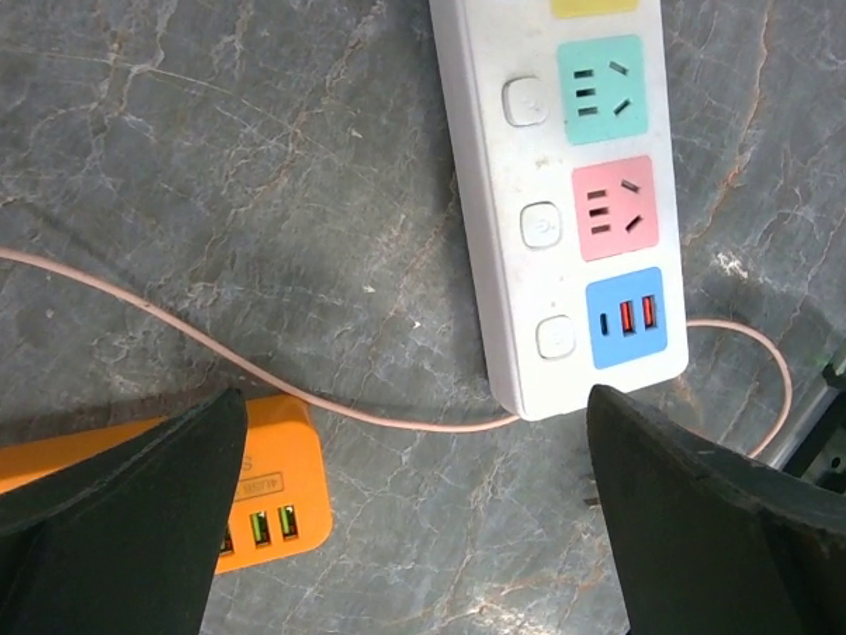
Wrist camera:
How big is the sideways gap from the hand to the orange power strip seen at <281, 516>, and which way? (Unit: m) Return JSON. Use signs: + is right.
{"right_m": -0.046}

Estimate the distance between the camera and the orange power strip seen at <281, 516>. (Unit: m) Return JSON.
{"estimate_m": 0.208}

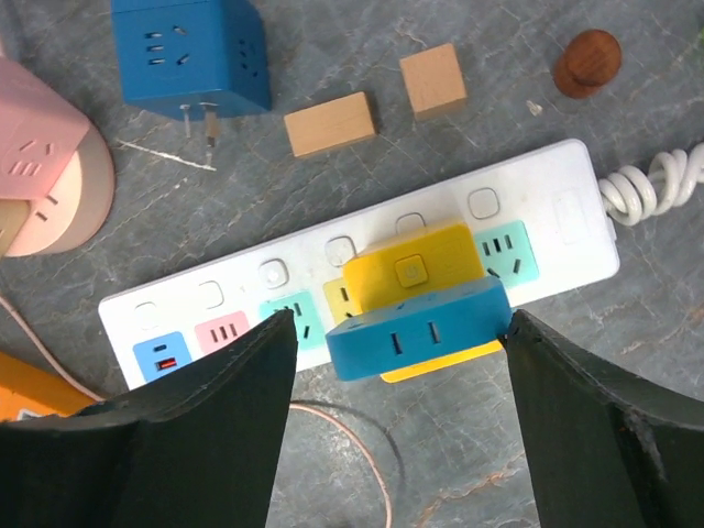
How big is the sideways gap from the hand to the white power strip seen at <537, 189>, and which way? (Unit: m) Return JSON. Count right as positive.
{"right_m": 0.072}

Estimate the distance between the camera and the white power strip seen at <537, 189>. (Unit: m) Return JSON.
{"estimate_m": 0.256}

